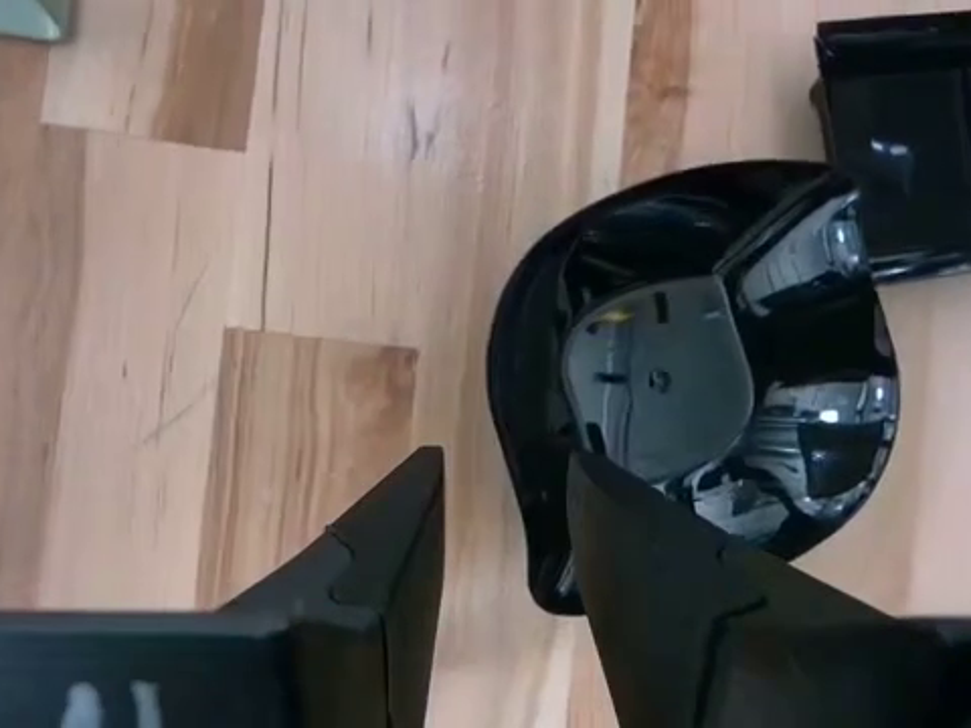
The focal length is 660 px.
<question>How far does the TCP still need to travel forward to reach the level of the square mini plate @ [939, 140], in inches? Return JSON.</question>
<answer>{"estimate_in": 2.9}</answer>
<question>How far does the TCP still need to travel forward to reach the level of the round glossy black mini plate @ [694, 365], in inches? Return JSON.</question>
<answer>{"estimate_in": 1.3}</answer>
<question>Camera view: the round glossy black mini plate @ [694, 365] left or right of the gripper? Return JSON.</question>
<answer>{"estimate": "right"}</answer>
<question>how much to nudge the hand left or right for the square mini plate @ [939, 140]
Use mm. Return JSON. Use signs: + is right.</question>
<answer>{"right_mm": 109}</answer>
